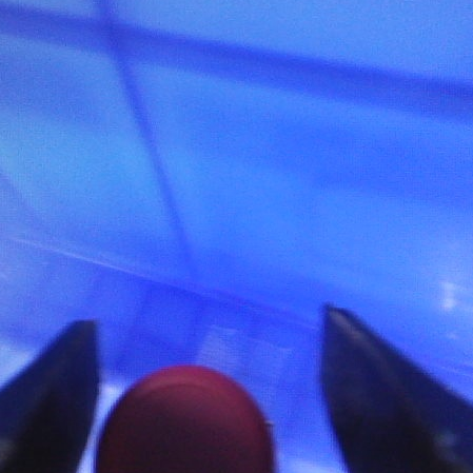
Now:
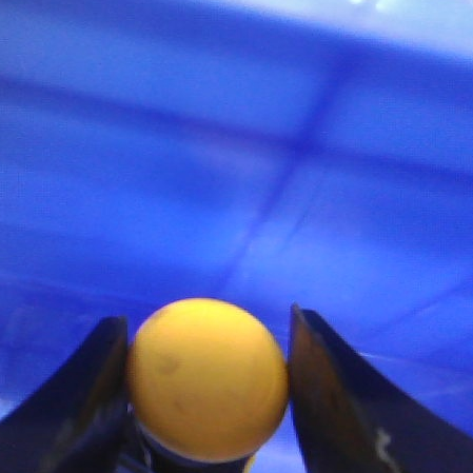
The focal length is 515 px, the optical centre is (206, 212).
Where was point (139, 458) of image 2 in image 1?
moved
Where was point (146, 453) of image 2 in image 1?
moved
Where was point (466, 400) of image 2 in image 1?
out of view
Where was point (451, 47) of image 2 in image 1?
out of view
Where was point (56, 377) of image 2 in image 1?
on the gripper
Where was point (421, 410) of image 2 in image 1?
on the gripper
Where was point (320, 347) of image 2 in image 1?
on the gripper
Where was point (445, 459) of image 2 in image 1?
on the gripper
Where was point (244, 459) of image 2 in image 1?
out of view
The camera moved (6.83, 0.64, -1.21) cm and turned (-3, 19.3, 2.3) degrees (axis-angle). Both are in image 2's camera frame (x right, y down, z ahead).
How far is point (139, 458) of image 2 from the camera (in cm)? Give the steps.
In image 1: it moved, so can't triangulate
Depth ≈ 11.4 cm
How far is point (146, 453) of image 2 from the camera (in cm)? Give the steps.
In image 1: it moved, so can't triangulate
Depth ≈ 10.9 cm
